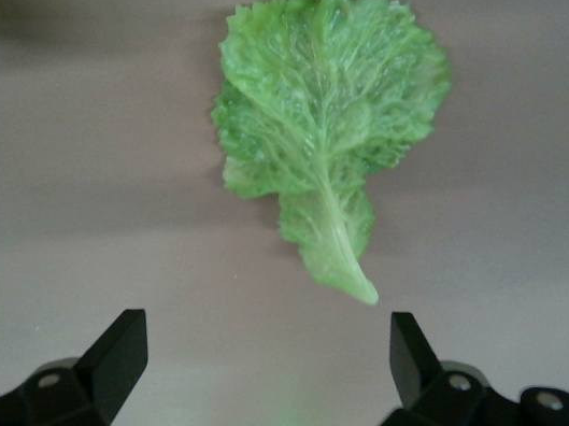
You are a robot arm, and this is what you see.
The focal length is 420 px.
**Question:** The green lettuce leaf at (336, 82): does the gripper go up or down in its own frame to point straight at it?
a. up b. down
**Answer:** a

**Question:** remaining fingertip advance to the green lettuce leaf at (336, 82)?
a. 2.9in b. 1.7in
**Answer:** b

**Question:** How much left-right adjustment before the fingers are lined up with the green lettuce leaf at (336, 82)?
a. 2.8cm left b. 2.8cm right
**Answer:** b

